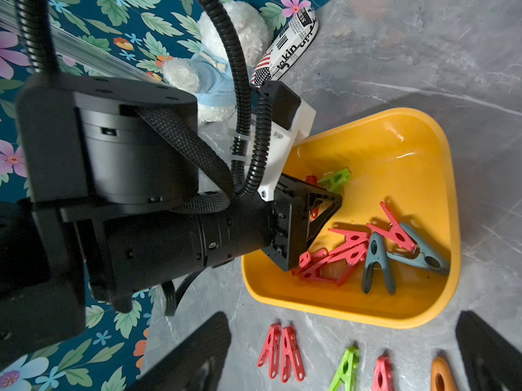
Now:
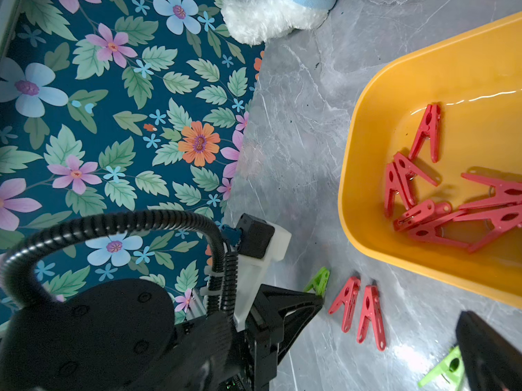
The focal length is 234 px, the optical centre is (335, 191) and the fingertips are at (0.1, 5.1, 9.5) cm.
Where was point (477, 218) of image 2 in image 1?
[339, 258]
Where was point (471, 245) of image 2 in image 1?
[338, 279]
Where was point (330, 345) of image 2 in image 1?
out of view
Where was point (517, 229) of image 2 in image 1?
[360, 262]
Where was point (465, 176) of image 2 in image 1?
[330, 229]
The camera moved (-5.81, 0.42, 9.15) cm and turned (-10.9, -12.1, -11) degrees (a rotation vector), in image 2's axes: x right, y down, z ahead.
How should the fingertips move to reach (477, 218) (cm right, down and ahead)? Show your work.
Same point in image 1: (339, 258)
Lens distortion: small
Without the rotation = (339, 258) rotated by (10.9, 12.1, 11) degrees = (380, 217)
Shift in x = 380 - 477 = -97 px
Pixels from centre = 380 - 335 = 45 px
Depth = (focal length × move right - pixels from centre × move ahead) / shift = (234 × (-5.81) - 45 × 9.15) / (-97) = (-1359.54 - 411.75) / (-97) = -1771.29 / (-97) = 18.3 cm
Right of the camera ≈ 11.1 cm
Down from the camera ≈ 1.9 cm
Offset = (right, down, depth) - fingertips = (11.1, 1.9, 18.3) - (0.1, 5.1, 9.5) = (11.0, -3.2, 8.8) cm
Between the fingers? no
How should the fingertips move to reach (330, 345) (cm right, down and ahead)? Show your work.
Same point in image 1: out of view, so can't triangulate
Depth by eye ≈ 27.7 cm
Right of the camera ≈ -0.6 cm
Down from the camera ≈ 17.0 cm
Offset = (right, down, depth) - fingertips = (-0.6, 17.0, 27.7) - (0.1, 5.1, 9.5) = (-0.7, 11.9, 18.2) cm
Between the fingers? no
